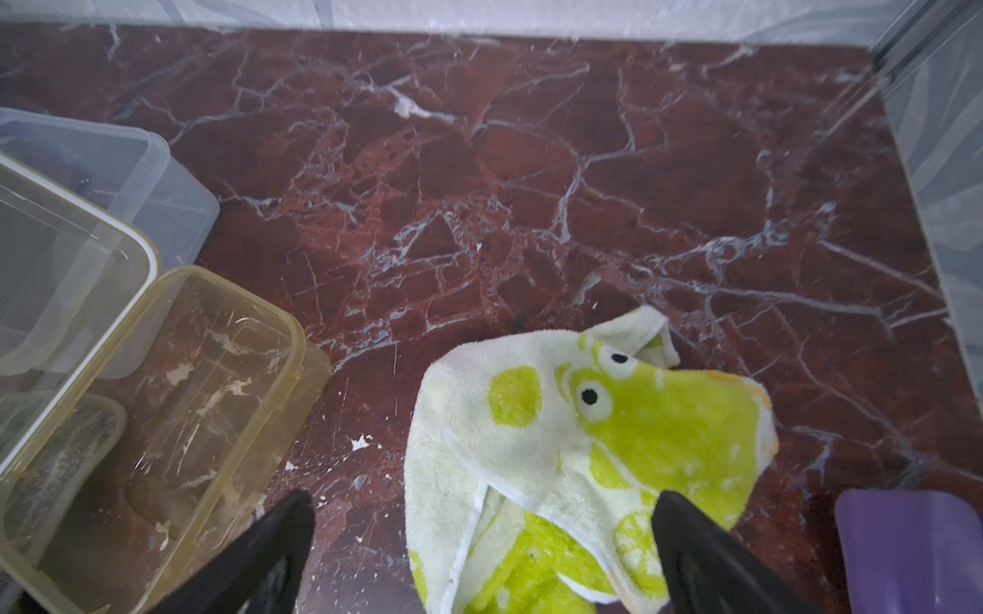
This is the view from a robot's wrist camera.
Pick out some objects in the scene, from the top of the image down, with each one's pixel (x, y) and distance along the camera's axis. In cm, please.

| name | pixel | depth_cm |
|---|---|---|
| clear plastic container | [166, 248] | 26.8 |
| clear plastic container | [229, 379] | 26.4 |
| green and white towel | [538, 464] | 17.9 |

